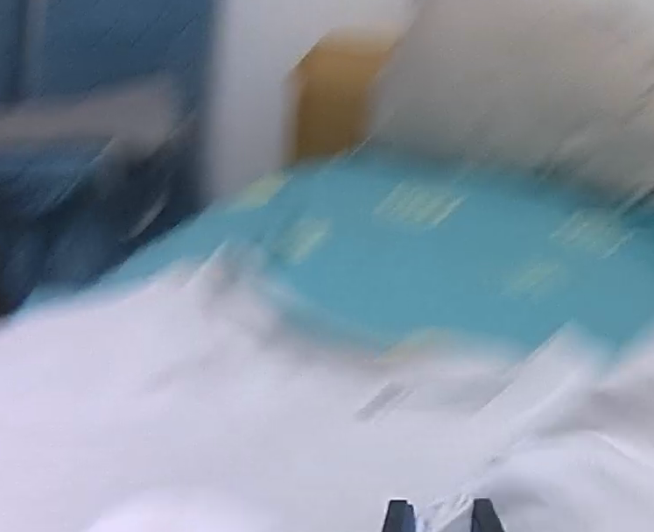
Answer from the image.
How much more remote from the camera is the spot at (497, 106) than the spot at (40, 366)?
a. 11.0 in
b. 38.9 in
c. 5.8 in
d. 20.7 in
=> d
Measure the spot at (305, 200) to the spot at (103, 18), straight line.
a. 27.5 in
b. 14.8 in
c. 8.0 in
=> a
Quick one: depth of the spot at (201, 377)?
a. 4.3 in
b. 7.2 in
c. 2.6 in
d. 11.9 in
=> d
